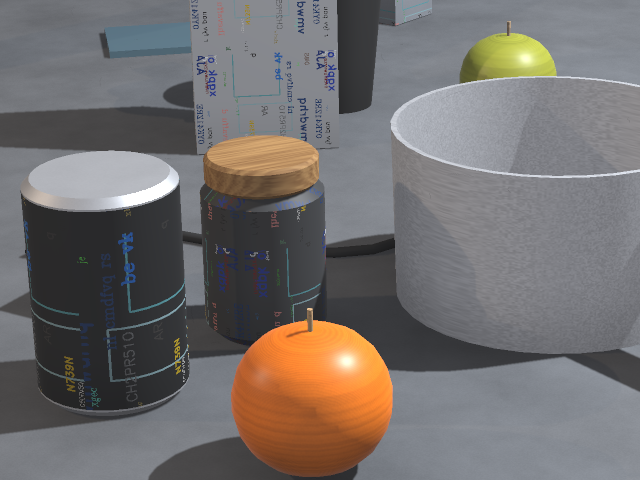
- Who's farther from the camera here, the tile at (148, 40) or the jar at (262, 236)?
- the tile
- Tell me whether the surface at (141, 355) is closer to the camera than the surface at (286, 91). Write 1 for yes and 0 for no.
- 1
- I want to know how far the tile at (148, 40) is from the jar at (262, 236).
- 588 mm
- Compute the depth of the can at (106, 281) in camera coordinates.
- 817 mm
